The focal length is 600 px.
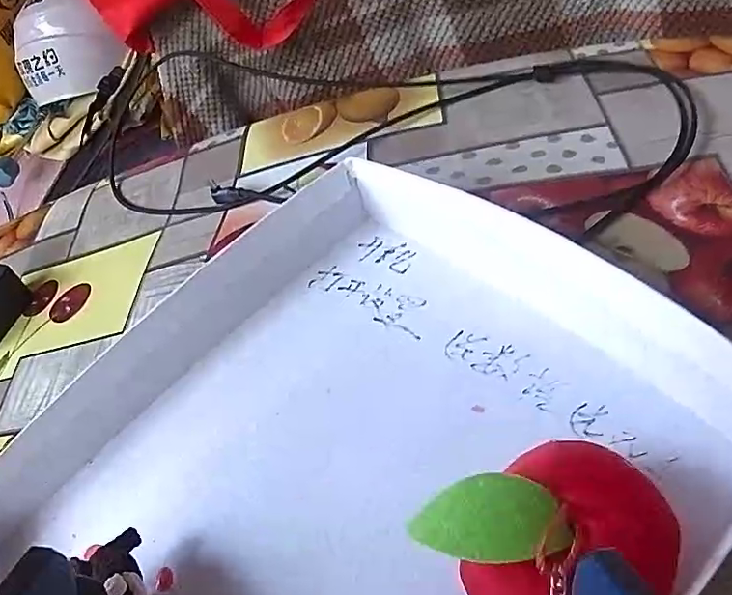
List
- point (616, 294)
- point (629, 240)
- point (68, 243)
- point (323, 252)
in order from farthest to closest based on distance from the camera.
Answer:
point (68, 243), point (323, 252), point (629, 240), point (616, 294)

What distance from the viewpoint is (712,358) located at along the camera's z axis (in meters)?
0.18

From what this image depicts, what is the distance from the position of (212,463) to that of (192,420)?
3.0 centimetres

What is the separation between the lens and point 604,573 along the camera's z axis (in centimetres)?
9.4

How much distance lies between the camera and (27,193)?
663 mm

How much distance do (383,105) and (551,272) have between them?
0.782 ft

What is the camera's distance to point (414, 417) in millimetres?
239

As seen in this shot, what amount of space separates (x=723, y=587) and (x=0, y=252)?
607mm

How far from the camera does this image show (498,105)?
38.8 centimetres

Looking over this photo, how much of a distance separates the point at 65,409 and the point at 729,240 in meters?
0.34

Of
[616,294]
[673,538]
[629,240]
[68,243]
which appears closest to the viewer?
[673,538]

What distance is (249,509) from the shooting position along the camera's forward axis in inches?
9.17

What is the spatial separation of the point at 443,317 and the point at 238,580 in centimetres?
14.5

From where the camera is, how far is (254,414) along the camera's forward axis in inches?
10.46

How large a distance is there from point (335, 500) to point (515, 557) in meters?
0.10

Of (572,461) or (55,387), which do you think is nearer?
(572,461)

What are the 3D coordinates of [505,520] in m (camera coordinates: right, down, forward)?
(0.037, 0.057, 0.145)

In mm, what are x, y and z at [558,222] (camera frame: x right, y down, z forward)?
(100, -41, 297)

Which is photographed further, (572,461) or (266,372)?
(266,372)

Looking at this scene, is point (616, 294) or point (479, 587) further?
point (616, 294)

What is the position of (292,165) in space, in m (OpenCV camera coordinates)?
(-0.052, -0.095, 0.416)

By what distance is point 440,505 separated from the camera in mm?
153

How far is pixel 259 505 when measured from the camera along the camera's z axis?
0.764 ft
